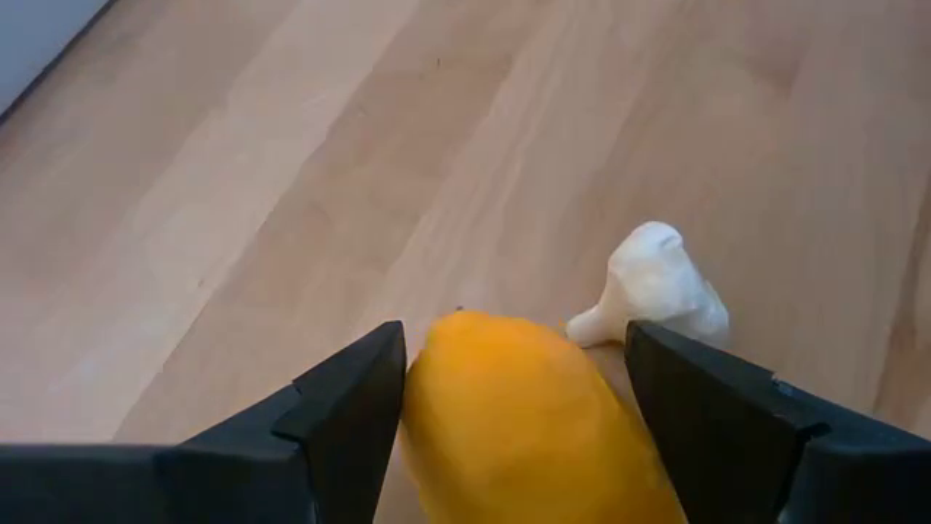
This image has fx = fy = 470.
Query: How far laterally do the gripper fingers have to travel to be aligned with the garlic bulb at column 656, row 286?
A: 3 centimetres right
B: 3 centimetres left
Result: A
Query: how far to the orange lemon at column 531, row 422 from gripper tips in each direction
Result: 0 centimetres right; 1 centimetre down; 2 centimetres back
